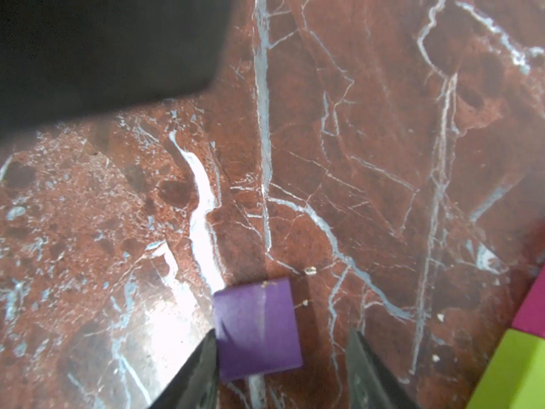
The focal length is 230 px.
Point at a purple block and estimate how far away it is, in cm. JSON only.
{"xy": [258, 341], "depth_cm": 8.4}
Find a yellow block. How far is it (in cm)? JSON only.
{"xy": [530, 378], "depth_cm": 8.0}
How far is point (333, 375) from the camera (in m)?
0.10
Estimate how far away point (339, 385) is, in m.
0.09
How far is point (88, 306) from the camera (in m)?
0.10
